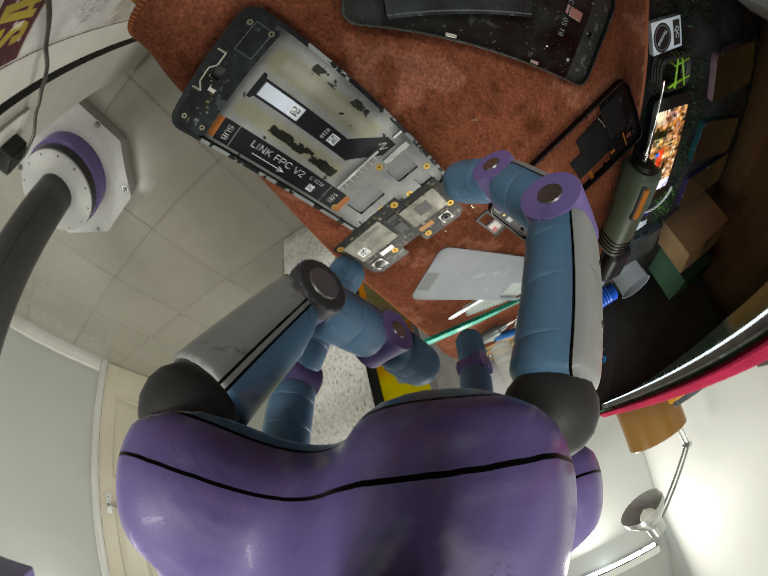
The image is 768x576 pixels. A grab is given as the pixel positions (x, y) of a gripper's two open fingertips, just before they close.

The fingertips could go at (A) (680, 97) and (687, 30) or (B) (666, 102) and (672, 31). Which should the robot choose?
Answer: B

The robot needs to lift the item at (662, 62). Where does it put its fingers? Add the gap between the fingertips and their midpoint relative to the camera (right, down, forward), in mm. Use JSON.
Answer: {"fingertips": [[667, 95], [671, 40]], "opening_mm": 56, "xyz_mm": [237, -182, 115]}

